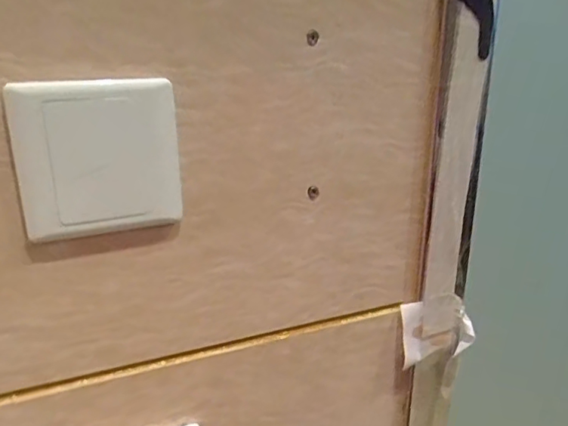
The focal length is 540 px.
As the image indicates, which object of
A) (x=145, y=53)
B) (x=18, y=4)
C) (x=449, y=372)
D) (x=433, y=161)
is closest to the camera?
(x=18, y=4)

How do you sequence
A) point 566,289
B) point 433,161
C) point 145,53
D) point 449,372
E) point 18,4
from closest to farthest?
point 18,4
point 145,53
point 433,161
point 449,372
point 566,289

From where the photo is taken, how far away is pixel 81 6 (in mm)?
275

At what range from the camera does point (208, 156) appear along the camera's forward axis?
325mm

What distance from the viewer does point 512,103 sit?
657mm

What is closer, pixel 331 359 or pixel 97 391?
pixel 97 391

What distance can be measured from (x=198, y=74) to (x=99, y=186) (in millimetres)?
83

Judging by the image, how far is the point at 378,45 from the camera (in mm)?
351

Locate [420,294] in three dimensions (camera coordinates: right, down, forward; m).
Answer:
(0.109, 0.065, 0.426)

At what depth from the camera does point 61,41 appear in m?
0.28

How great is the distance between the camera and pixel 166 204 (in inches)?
12.52

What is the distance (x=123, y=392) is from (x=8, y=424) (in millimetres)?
65

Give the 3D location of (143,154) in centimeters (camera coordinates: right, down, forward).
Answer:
(-7.8, -3.3, 30.3)

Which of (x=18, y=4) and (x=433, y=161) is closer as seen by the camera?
(x=18, y=4)

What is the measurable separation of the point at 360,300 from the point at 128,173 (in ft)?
0.65

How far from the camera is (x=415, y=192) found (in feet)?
1.31

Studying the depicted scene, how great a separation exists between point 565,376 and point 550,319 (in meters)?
0.14

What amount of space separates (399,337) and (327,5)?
0.851 ft

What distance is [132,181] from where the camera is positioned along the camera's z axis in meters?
0.30

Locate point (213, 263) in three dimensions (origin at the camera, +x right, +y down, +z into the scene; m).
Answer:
(-0.045, 0.032, 0.347)

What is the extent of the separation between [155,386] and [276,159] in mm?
167

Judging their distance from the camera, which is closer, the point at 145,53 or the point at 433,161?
the point at 145,53

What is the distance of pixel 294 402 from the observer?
1.344ft
